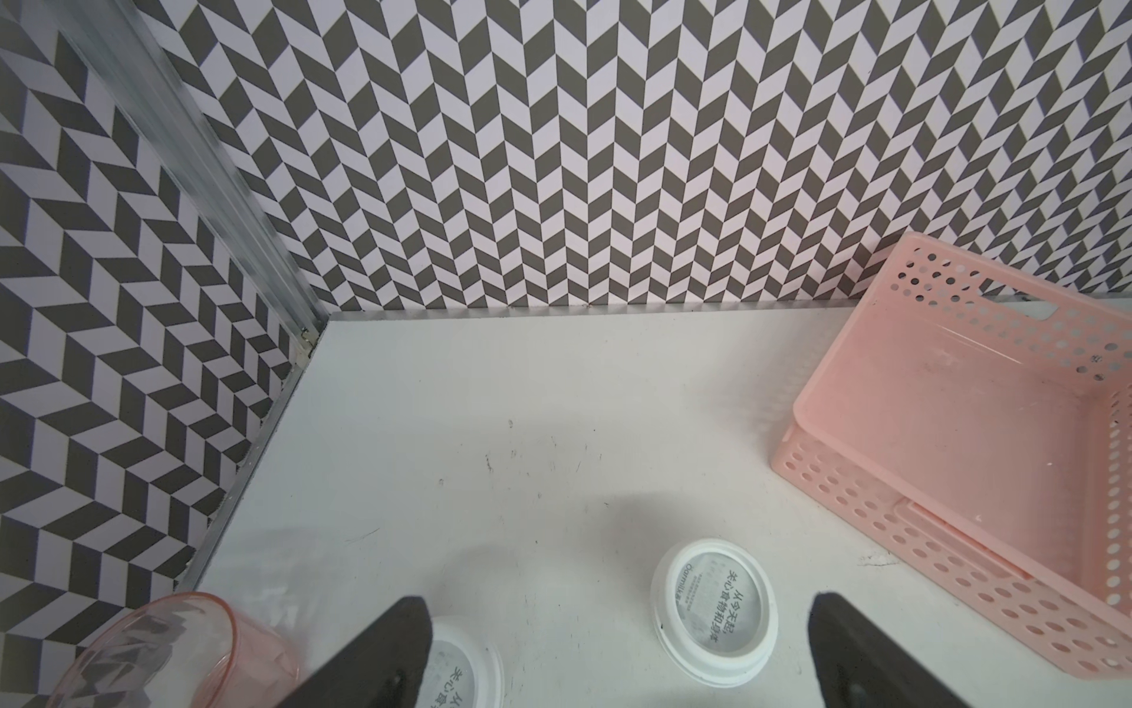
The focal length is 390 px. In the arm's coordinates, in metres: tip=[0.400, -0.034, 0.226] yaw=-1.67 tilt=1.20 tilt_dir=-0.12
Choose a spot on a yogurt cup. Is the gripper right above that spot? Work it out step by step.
Yogurt cup: pixel (457, 672)
Going straight down, the gripper lands at: (584, 695)
Gap right in the picture ≈ -0.066 m
Gap up in the picture ≈ 0.003 m
Picture right, in the arm's axes = (cos(yaw), sin(yaw)) = (cos(-1.67), sin(-1.67)) = (-0.099, -0.995)
Picture up, in the arm's axes = (-sin(yaw), cos(yaw)) = (0.995, -0.099)
Move = gap right * picture right + gap up * picture up = -0.066 * (-0.099, -0.995) + 0.003 * (0.995, -0.099) = (0.010, 0.065) m
Target = tip + move = (0.400, -0.034) + (0.010, 0.065) = (0.410, 0.031) m
Length of the move = sqrt(0.010^2 + 0.065^2) = 0.066 m
Lined up (within 0.02 m)? 0.066 >= 0.02, so no
